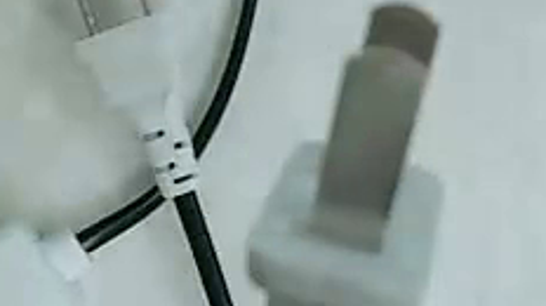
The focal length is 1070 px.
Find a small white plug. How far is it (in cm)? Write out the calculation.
Location: (128, 55)
Edge pixels: (102, 89), (172, 61)
Size in pixels = sqrt((172 - 102)^2 + (89 - 61)^2) = 75 px
Actual size: about 1.7 cm
Distance = focal length * actual size / size in pixels = 1070 * 1.7 / 75 = 24.3 cm
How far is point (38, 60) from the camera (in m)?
0.234
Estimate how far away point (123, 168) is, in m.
0.241
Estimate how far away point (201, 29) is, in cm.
23.6
